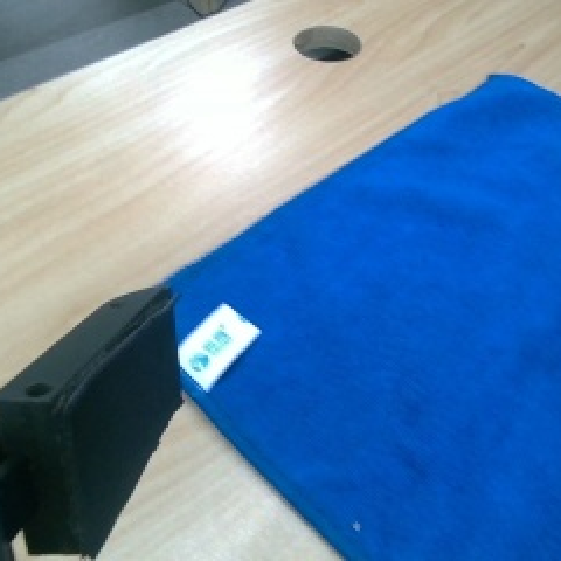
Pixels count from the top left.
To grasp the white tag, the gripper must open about 2 cm.
